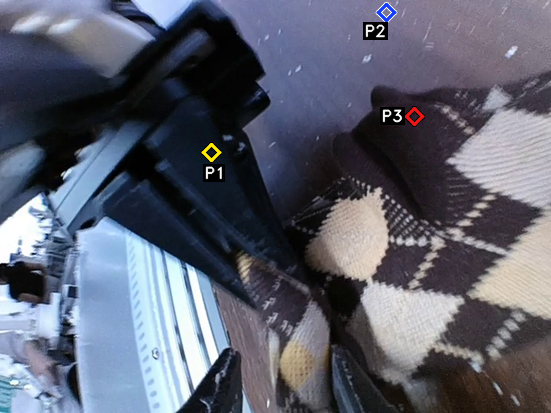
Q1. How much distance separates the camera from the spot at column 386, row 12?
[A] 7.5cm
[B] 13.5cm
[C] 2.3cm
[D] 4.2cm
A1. [B] 13.5cm

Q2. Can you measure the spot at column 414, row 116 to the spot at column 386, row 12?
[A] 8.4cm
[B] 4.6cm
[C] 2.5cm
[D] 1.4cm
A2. [A] 8.4cm

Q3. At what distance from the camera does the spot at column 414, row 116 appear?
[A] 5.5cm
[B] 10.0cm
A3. [B] 10.0cm

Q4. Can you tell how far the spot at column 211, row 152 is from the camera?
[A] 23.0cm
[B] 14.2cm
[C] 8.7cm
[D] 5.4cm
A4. [C] 8.7cm

